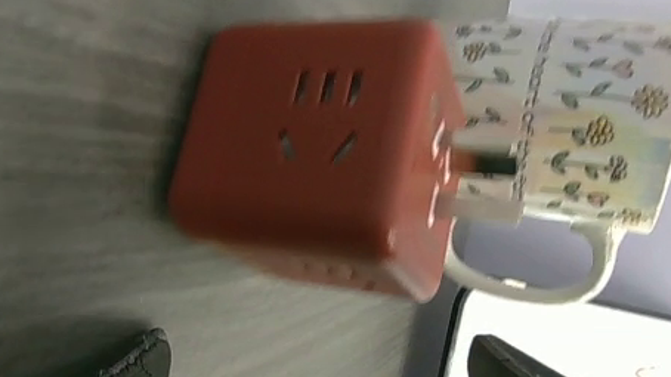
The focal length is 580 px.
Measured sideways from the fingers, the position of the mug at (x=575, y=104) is 9.9 cm to the right.
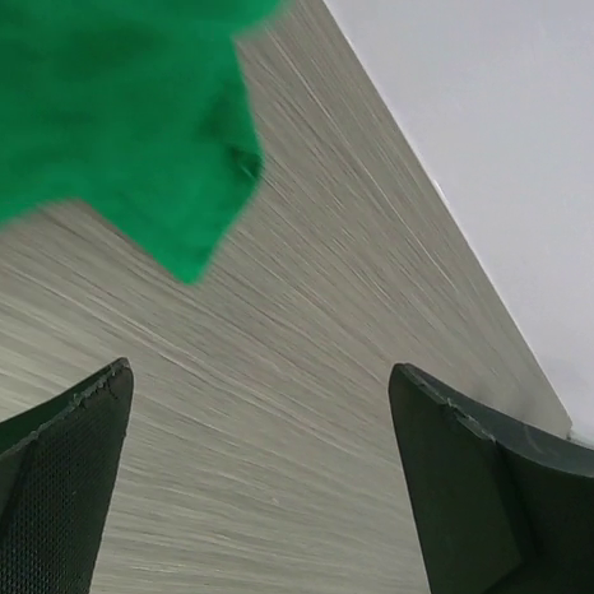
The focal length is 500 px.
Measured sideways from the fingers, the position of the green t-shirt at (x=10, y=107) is 8.9 cm to the left.
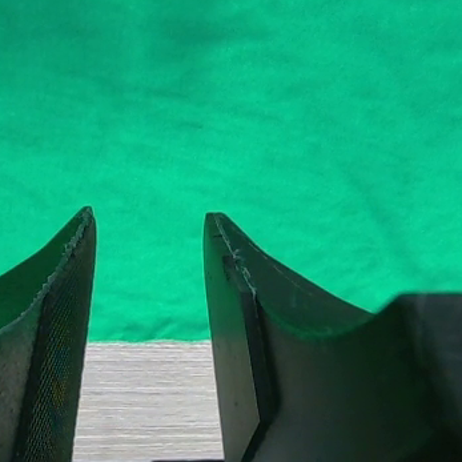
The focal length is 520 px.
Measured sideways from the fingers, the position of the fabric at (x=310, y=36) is 5.5 cm to the right.
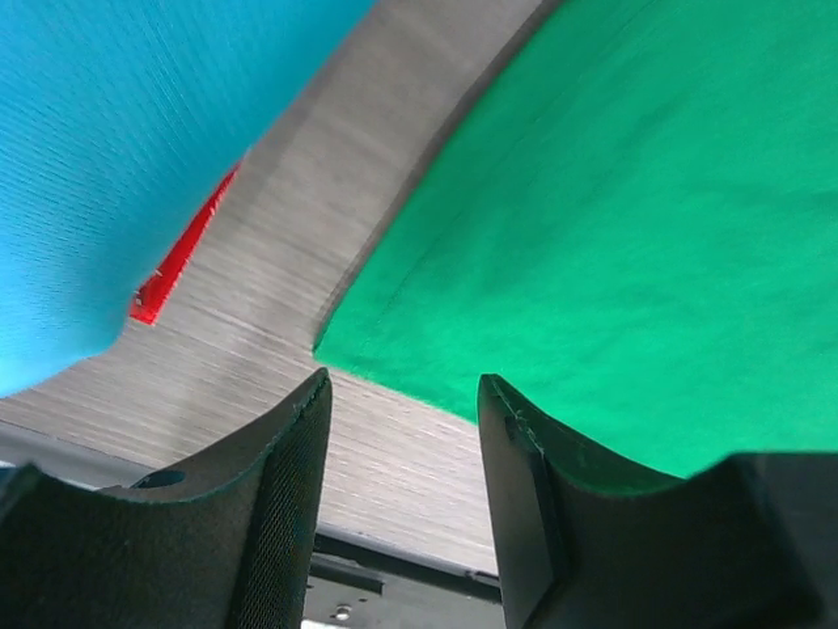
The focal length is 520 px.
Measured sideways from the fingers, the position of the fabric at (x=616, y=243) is 6.3 cm to the right.
